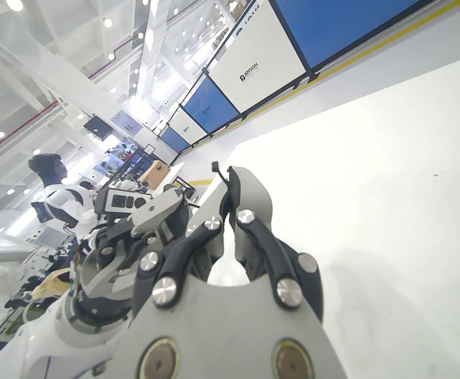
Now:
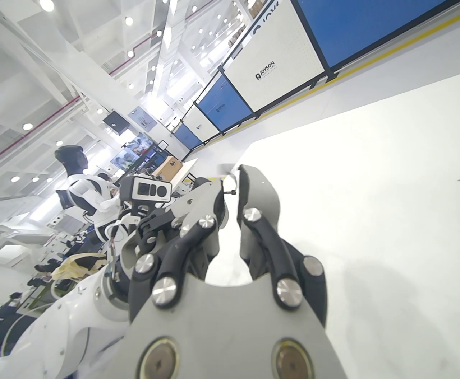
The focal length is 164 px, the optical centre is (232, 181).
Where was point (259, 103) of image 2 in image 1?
[245, 104]
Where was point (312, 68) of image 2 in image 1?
[294, 69]
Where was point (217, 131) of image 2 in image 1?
[205, 133]
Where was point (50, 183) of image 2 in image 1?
[27, 194]
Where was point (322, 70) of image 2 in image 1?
[304, 71]
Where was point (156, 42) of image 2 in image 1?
[138, 44]
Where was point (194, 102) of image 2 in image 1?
[180, 104]
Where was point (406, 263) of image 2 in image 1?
[394, 256]
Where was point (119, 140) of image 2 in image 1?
[103, 146]
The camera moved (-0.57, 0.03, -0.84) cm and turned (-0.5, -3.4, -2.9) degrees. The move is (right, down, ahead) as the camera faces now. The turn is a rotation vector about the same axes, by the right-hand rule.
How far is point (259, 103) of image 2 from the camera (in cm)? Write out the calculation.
Same point in image 1: (245, 104)
Lens distortion: small
Without the rotation = (245, 104) rotated by (0.5, 3.4, 2.9) degrees = (259, 103)
Disparity in x = 259 - 259 = 0 px, too small to triangulate
Estimated depth ≈ 278.8 cm
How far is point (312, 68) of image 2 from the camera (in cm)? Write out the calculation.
Same point in image 1: (294, 69)
Lens distortion: small
Without the rotation = (294, 69) rotated by (0.5, 3.4, 2.9) degrees = (312, 68)
Disparity in x = 312 - 312 = 0 px, too small to triangulate
Estimated depth ≈ 204.5 cm
